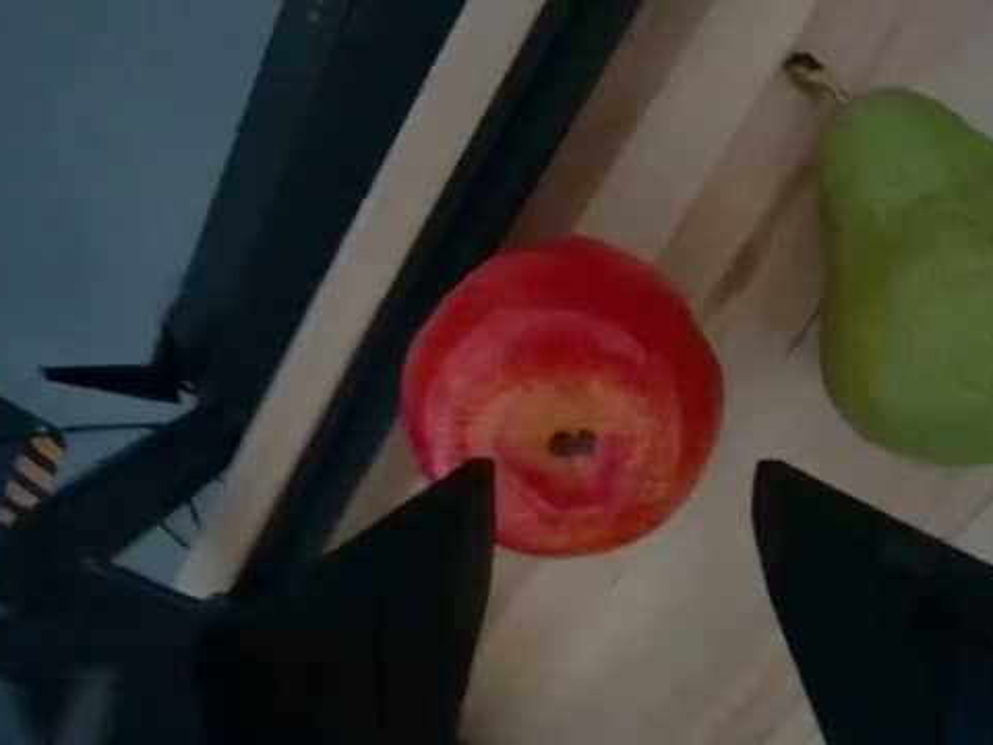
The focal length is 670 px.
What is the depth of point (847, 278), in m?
0.158
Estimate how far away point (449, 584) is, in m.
0.076
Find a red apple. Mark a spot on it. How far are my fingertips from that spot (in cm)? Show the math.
Where the fingertips would meet: pixel (637, 495), depth ≈ 11.0 cm
Red apple: pixel (563, 375), depth ≈ 13.1 cm
Forward = object depth − fingertip depth = 13.1 − 11.0 = 2.1 cm
Right of the fingertips ≈ -1.2 cm
Down from the fingertips ≈ -2.0 cm
Total distance = √(forward² + right² + down²) = √(2.1² + (-1.2)² + (-2.0)²) = 3.1 cm
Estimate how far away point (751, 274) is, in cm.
19.9
